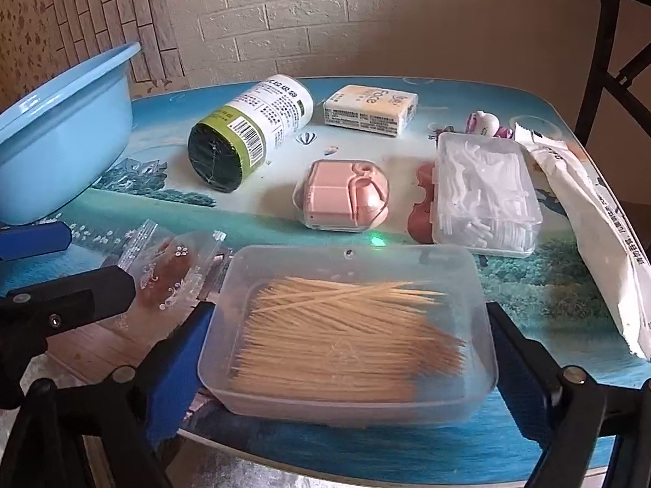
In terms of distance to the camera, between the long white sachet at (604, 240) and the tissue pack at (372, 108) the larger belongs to the tissue pack.
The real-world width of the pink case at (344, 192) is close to forty-two millimetres.
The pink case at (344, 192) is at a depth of one hundred fifty-nine millimetres.
